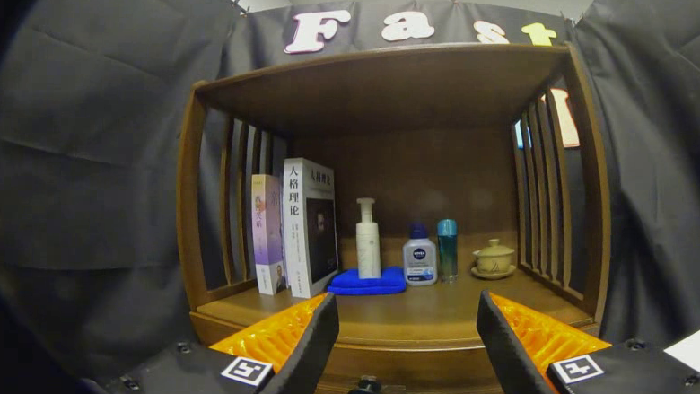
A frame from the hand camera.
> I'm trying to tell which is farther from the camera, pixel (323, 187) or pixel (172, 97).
pixel (172, 97)
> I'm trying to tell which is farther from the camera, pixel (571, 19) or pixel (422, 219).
pixel (571, 19)
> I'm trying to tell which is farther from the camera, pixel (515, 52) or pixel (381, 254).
pixel (381, 254)
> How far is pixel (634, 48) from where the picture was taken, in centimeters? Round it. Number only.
63
